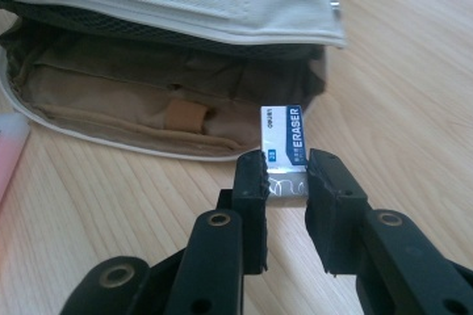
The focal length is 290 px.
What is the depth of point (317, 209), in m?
0.086
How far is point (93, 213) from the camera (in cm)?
16.1
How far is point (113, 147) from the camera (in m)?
0.184
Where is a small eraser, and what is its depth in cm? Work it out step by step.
Pixel: (283, 146)
Edges: (265, 152), (305, 149)
Size in the image = √((305 - 265)² + (152 - 149)²) = 40 px
Physical size ≈ 1.4 cm
Depth = focal length · physical size / size in the image = 290 · 1.4 / 40 = 10.2 cm
